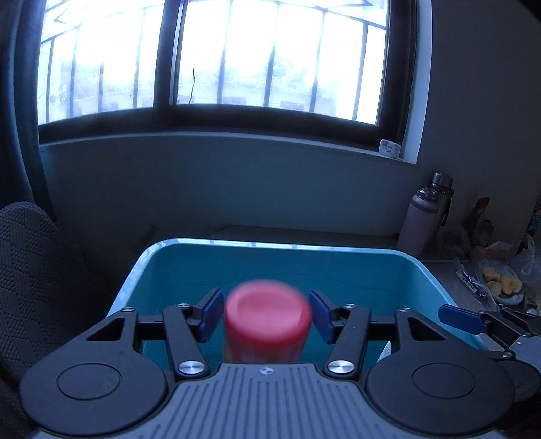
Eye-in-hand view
What's the z-distance of pixel x=172, y=45 from the camera? I need it in inches.

20.0 in

I'd like the distance from the camera to pixel x=467, y=155. I need it in inches.

23.0 in

How far does pixel x=225, y=231 sit from pixel x=190, y=250? I need it in inches.

15.5 in

Tell me which of pixel x=298, y=48 and pixel x=119, y=376 is more distant from the lens.

Pixel x=298, y=48

Answer this for the image: pixel x=190, y=250 closer to the camera than pixel x=225, y=231? (yes/no)

Yes

Estimate how far from the lens pixel x=281, y=240 is. I need it in inches.

25.2 in

How far is pixel x=281, y=240 to pixel x=467, y=155? I need it in inches.

24.9 in

